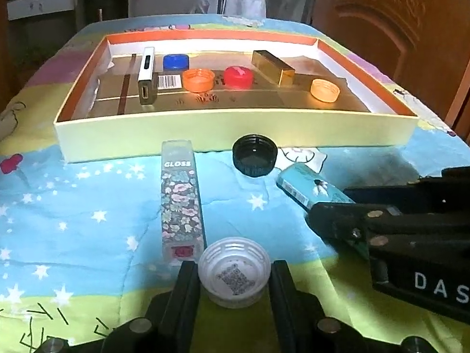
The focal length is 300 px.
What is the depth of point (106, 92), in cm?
25.4
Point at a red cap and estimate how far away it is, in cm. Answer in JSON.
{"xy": [237, 77], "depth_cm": 27.1}
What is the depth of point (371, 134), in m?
0.23
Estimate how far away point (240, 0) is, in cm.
131.7
